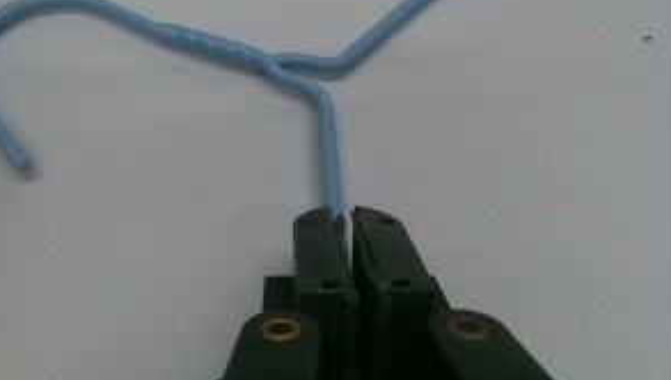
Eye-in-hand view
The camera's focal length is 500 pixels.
Operator: Tell me: the surface at (106, 40) or the surface at (49, 264), which is nearer the camera?
A) the surface at (49, 264) B) the surface at (106, 40)
Robot: A
Operator: What's the z-distance of the surface at (266, 129) from the camera?
A) 63 mm B) 90 mm C) 131 mm
Robot: C
Operator: Find how much deeper the surface at (630, 78) is than the surface at (184, 186) in this image.
A) 15 mm B) 30 mm
Robot: B
Operator: If I'm looking through this camera, how far away is the surface at (179, 108)?
A) 69 mm B) 131 mm C) 479 mm D) 251 mm
Robot: B
Operator: What's the camera's distance to the surface at (424, 243)?
A) 208 mm B) 119 mm C) 364 mm
Robot: B
Operator: Give an estimate of the distance between the surface at (266, 129) and the surface at (424, 243).
A) 83 mm B) 140 mm C) 50 mm
Robot: C
Operator: How far apart are the surface at (49, 264) and the surface at (106, 40) in real space, point to point?
A) 150 mm B) 69 mm
Robot: B
Operator: Distance of the surface at (179, 108) relative to the surface at (184, 186)?
A) 24 mm B) 35 mm
Robot: A
